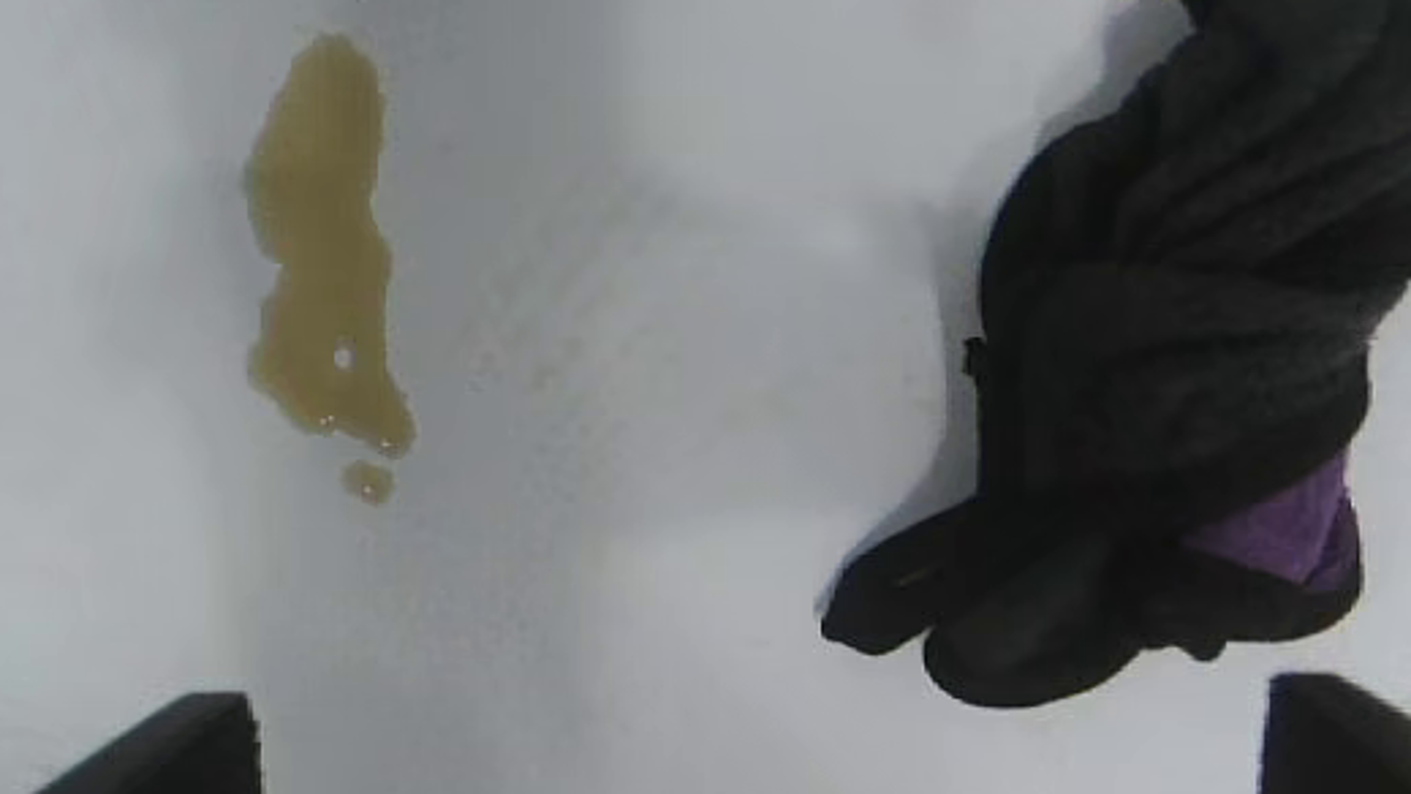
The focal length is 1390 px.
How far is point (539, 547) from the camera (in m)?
0.275
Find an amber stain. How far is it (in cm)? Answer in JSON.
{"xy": [327, 256], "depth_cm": 28.1}
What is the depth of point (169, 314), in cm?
29.3
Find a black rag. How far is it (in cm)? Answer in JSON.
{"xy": [1213, 295], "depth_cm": 19.8}
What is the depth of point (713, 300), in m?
0.258
